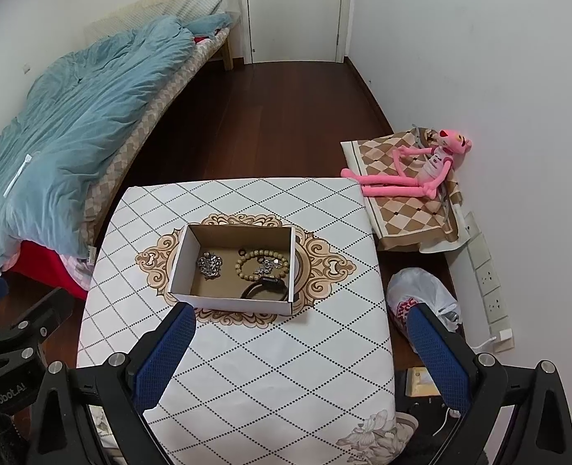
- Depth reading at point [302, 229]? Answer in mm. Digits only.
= 472
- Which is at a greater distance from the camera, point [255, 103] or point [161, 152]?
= point [255, 103]
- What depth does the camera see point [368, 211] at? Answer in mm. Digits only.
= 781
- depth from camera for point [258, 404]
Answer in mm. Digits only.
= 310
